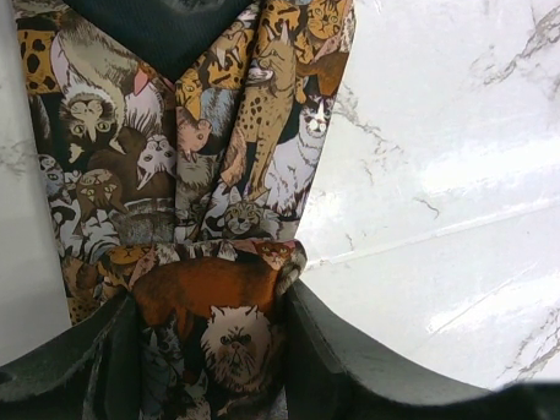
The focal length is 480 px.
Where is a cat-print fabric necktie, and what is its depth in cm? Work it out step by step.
Position in the image: (185, 55)
Edges: (49, 203), (318, 159)
Span in pixels = √((318 − 49)² + (203 − 159)²) = 273 px
Real span ≈ 8.6 cm
Distance = focal length × real span ÷ span in pixels = 480 × 8.6 ÷ 273 = 15.1 cm
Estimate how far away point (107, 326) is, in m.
0.103
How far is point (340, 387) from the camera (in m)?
0.076
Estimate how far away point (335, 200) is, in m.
0.175
